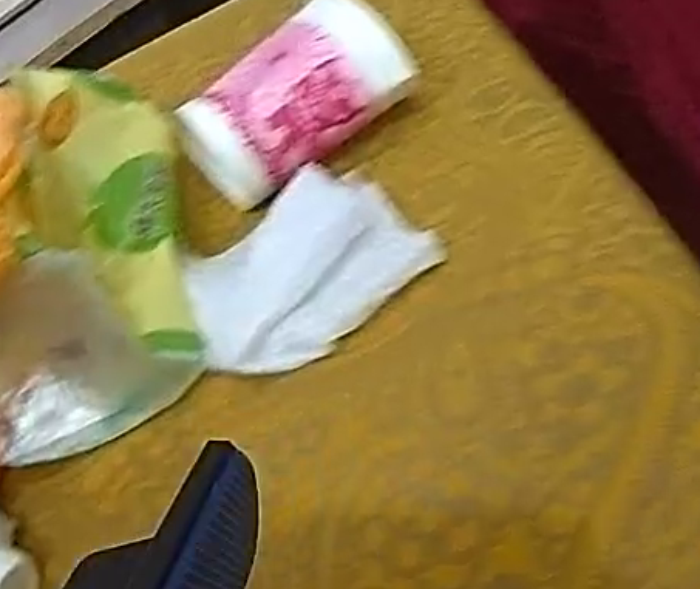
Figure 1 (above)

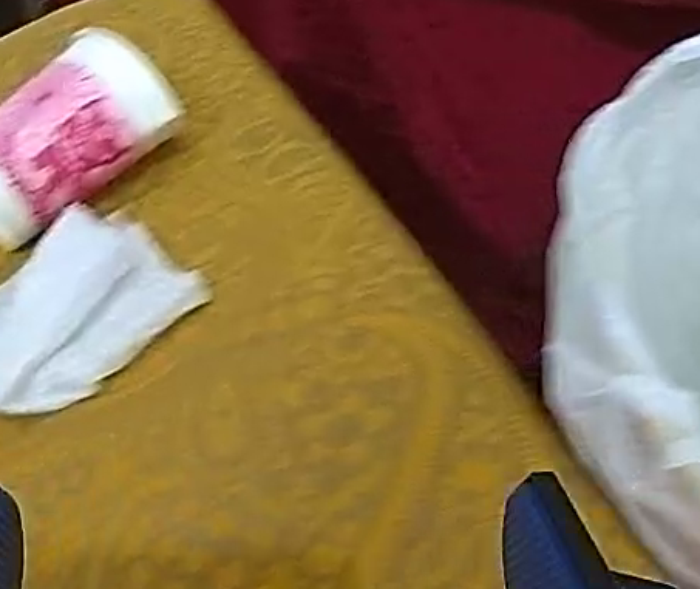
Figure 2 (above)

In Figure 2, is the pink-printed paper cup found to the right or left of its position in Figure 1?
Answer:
left
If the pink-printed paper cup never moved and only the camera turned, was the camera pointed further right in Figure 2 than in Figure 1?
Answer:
yes
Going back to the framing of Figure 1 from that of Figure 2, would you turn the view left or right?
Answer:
left
